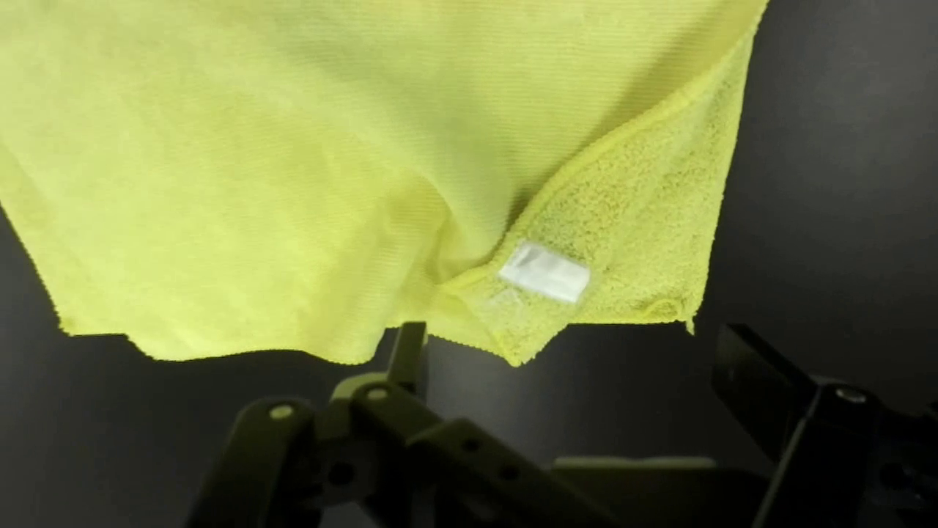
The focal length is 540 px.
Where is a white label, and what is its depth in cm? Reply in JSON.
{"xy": [538, 270], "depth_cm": 21.4}
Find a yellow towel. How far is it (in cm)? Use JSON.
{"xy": [304, 173], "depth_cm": 21.7}
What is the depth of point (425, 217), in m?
0.22
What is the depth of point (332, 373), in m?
0.29
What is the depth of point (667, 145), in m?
0.19
